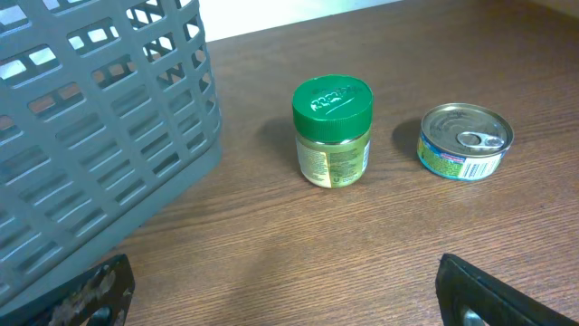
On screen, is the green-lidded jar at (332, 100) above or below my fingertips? above
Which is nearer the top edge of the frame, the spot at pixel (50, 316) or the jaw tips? the jaw tips
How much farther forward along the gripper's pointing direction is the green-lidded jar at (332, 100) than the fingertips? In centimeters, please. around 16.5 cm
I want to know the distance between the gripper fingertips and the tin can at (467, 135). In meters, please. around 0.243 m
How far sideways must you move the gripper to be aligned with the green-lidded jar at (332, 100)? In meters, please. right by 0.036 m
